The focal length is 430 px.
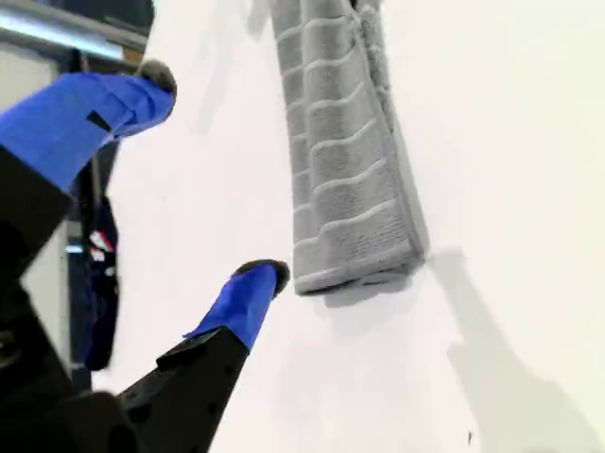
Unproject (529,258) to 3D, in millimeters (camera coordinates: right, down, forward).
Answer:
(94, 14, 180)

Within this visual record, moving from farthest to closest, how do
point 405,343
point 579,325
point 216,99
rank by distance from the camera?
1. point 216,99
2. point 405,343
3. point 579,325

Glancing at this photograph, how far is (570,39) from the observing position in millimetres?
175

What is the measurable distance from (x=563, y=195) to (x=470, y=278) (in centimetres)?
5.3

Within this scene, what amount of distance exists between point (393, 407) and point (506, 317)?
7.5 centimetres

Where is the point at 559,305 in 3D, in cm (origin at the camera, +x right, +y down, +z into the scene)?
(10.0, 3.1, 16.9)

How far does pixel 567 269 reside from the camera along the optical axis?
0.17 m

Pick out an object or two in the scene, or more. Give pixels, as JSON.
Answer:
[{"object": "towel", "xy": [345, 160]}]

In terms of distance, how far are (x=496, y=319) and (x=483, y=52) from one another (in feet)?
0.42

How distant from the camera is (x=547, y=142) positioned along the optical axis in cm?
17.9

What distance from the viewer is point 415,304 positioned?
8.62 inches

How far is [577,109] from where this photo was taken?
6.71 inches

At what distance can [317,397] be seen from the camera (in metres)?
0.26

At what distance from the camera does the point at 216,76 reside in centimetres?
43.9

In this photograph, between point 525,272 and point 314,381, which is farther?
point 314,381

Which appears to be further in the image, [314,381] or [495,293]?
[314,381]

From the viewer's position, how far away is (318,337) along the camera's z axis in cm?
27.0

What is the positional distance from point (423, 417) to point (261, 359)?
0.467ft
